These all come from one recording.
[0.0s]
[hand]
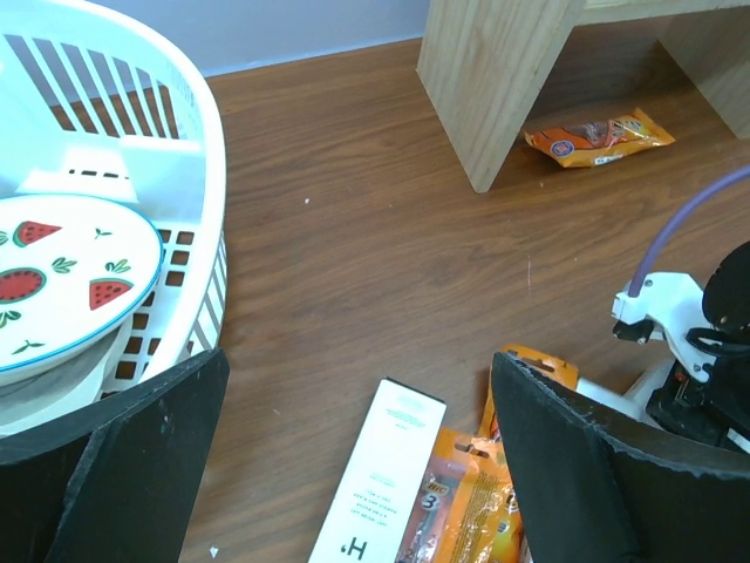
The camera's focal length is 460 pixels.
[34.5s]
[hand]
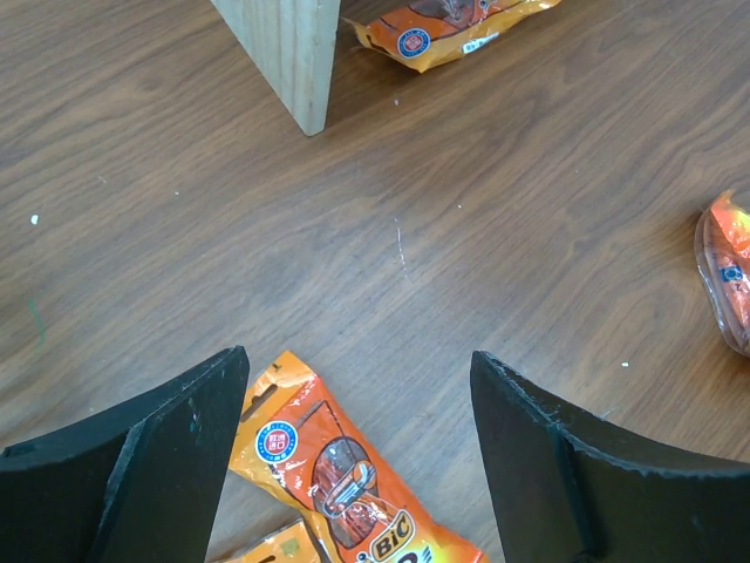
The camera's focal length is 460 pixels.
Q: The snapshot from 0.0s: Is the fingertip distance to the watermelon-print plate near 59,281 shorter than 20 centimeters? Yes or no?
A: no
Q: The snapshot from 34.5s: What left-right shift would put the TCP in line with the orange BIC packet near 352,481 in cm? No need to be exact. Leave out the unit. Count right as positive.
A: -1
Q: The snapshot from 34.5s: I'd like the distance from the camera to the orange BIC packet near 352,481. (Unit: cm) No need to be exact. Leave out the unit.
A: 26
